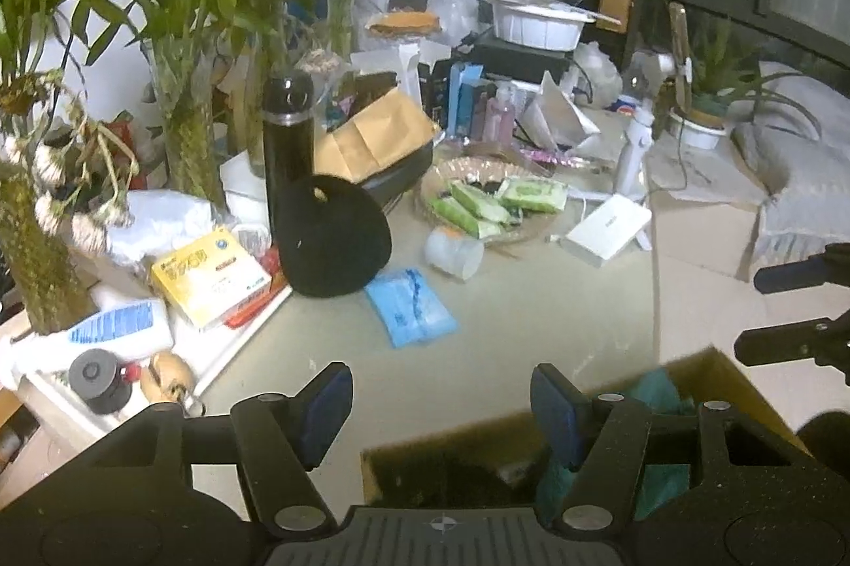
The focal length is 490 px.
Shifting the small white cup near (455, 250) which way, left or right in the camera view, would widen the horizontal gap between it and the tall black bottle near (287, 153)? right
If this photo were printed on thin paper and viewed through the back against a light, would the tall black bottle near (287, 153) appear to the right or left of the small white cup near (455, 250)? right
